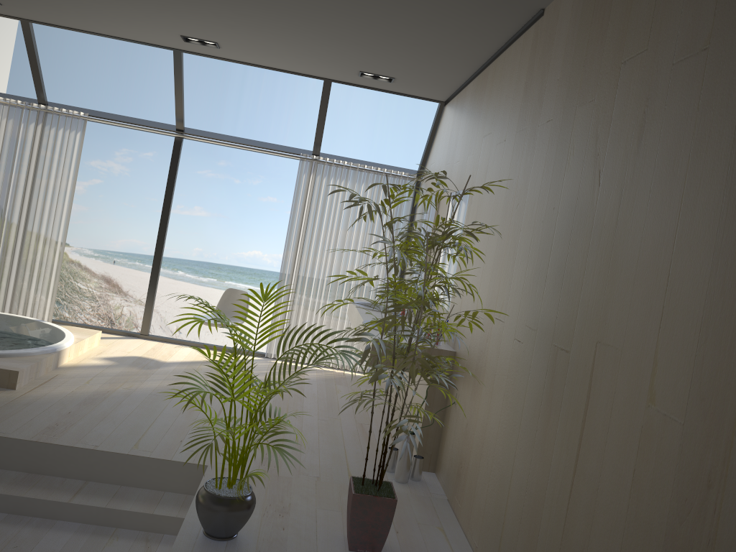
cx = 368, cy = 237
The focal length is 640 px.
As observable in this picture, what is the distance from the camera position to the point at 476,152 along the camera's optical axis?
4.37 meters

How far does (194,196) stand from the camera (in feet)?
53.4

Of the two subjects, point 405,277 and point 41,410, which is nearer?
point 41,410

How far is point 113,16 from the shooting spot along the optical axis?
5.03 metres

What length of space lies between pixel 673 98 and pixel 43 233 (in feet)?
19.3

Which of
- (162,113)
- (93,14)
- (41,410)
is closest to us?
(41,410)

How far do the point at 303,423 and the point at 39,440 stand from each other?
1.73m

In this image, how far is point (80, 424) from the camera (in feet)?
12.3

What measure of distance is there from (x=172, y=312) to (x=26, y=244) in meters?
10.4

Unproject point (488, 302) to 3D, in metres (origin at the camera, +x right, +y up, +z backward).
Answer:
(0.66, -0.36, -3.49)

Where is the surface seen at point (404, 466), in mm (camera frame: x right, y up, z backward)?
(212, -1339, -3722)

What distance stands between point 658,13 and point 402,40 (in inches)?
94.7

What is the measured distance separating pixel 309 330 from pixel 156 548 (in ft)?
11.2

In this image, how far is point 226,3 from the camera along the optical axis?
4245 millimetres

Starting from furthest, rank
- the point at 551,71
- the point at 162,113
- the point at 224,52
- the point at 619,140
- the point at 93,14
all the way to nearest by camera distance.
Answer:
the point at 162,113 → the point at 224,52 → the point at 93,14 → the point at 551,71 → the point at 619,140

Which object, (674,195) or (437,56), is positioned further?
(437,56)

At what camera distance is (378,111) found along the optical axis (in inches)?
656

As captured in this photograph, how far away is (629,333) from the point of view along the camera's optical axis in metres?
1.97

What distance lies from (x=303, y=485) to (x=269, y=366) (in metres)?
2.76

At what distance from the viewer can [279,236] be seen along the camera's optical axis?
54.7 ft

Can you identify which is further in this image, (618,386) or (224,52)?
(224,52)

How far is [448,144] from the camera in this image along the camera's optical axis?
5433mm

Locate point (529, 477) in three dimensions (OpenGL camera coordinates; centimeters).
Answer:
(64, -95, -253)
